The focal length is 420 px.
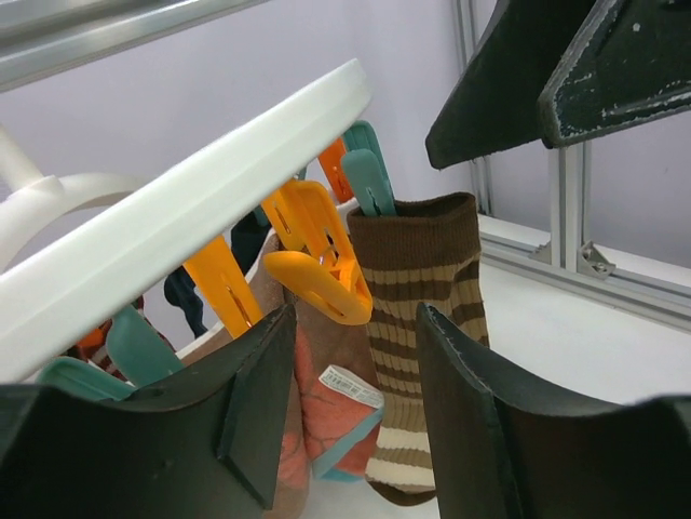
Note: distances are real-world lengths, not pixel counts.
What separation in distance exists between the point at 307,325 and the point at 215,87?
1.375 ft

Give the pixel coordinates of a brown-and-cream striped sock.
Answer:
(421, 281)

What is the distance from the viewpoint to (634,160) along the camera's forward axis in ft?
2.191

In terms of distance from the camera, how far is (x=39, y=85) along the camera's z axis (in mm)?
451

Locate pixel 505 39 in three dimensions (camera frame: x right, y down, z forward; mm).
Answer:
(60, -85, 161)

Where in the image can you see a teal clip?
[367,178]

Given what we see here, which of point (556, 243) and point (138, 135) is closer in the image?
point (138, 135)

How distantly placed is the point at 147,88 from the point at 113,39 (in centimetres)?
34.7

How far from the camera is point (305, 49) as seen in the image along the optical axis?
0.617 m

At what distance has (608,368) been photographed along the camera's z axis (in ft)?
1.713

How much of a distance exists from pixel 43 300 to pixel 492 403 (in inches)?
3.18

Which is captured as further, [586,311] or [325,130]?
[586,311]

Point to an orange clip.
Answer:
[319, 270]

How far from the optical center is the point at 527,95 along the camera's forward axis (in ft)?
0.546

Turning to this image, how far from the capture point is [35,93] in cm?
45.0

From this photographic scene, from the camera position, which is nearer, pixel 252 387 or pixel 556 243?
pixel 252 387

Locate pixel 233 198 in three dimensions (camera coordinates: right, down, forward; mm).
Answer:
(-27, -14, 97)

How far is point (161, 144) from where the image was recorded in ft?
1.770

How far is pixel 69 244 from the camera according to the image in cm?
7.8

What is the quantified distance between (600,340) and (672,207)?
0.904 feet
